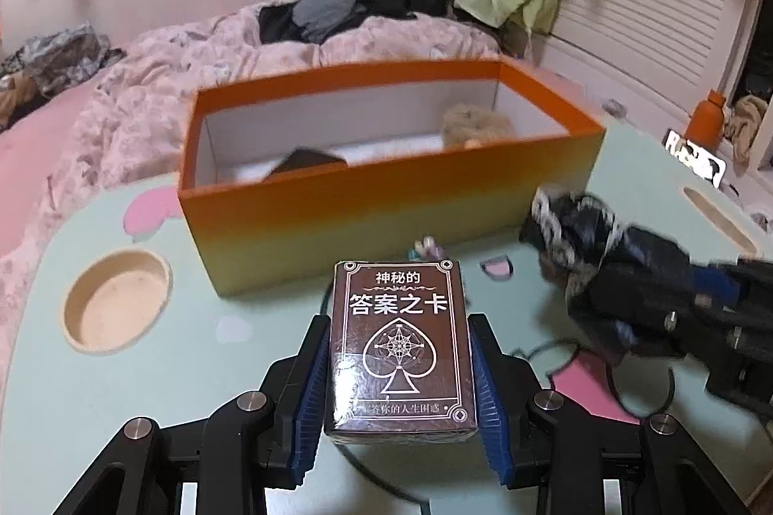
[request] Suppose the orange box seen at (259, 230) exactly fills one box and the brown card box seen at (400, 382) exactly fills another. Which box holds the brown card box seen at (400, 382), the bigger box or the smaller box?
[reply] The smaller box.
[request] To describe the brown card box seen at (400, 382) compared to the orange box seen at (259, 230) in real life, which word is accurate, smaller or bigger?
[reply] Smaller.
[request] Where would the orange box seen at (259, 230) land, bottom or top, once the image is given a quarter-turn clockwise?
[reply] Top.
